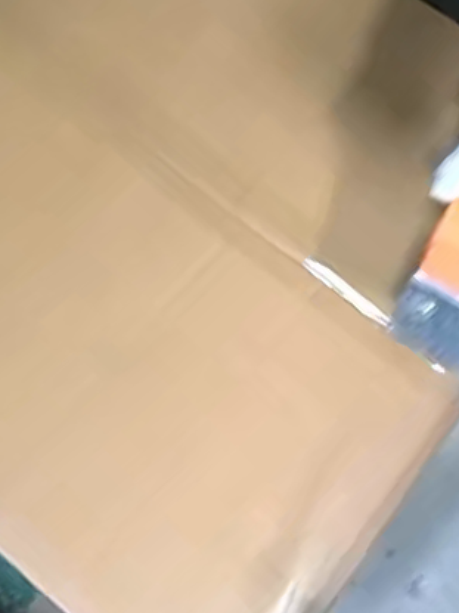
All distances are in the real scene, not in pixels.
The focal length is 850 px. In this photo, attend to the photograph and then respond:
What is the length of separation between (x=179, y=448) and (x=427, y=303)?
6.75 inches

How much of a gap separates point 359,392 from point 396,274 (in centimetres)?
7.6

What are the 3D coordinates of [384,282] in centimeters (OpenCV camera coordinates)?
(9.4, -1.4, 51.1)

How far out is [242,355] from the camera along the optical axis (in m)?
0.50

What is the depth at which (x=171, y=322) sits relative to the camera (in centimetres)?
50.1

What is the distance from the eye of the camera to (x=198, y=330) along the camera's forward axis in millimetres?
500

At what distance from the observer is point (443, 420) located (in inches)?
19.12

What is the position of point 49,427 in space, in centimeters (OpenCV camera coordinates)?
(-9.5, 6.4, 47.7)

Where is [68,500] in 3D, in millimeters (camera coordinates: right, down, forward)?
(-82, 99, 464)

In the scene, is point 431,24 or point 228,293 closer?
point 228,293

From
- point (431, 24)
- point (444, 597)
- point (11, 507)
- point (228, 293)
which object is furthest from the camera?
point (444, 597)

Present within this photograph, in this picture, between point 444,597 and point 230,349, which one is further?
point 444,597

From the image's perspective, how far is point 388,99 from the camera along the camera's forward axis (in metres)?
0.56

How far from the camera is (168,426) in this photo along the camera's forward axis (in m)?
0.48

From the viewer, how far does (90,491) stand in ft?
1.53

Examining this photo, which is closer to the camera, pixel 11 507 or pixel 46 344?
pixel 11 507

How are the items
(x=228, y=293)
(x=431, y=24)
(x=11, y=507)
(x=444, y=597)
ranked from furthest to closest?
(x=444, y=597) → (x=431, y=24) → (x=228, y=293) → (x=11, y=507)

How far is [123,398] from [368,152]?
0.22 m

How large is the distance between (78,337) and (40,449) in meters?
0.07

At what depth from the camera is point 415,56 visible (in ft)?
1.85

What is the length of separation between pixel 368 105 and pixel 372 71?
0.083 ft

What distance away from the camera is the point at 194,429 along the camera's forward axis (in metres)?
0.48

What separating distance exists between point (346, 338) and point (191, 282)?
9.8 centimetres
